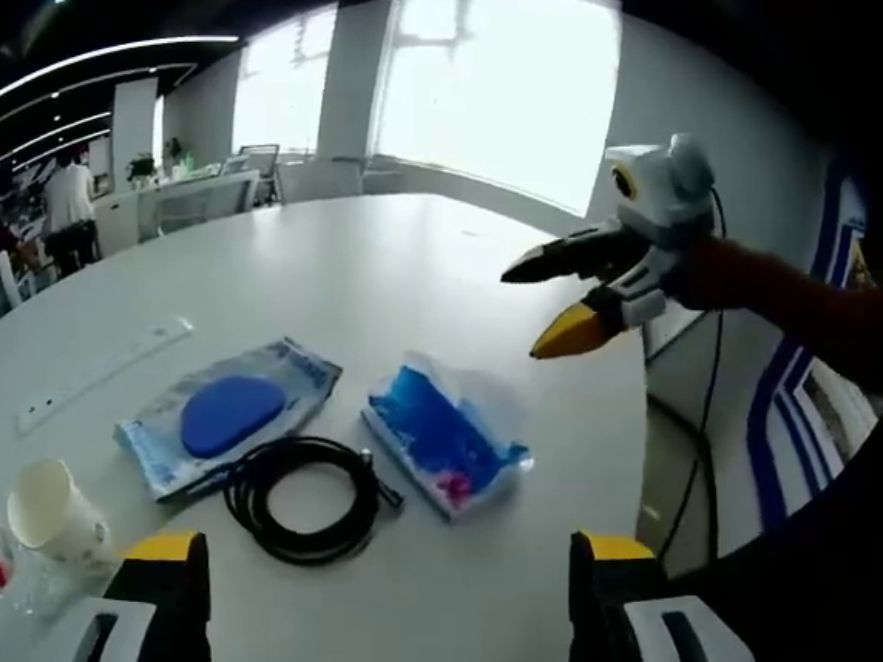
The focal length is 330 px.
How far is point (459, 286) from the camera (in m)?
0.53
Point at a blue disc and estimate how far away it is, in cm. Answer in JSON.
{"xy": [232, 406], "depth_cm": 27.4}
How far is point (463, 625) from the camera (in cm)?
17.6
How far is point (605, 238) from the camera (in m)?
0.22
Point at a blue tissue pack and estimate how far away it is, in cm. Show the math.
Pixel: (445, 422)
Edge pixels: (404, 365), (505, 491)
Span in pixels = sqrt((505 - 404)^2 + (491 - 365)^2) = 161 px
Actual span: about 14.6 cm
Depth = focal length * actual span / span in pixels = 330 * 14.6 / 161 = 29.9 cm
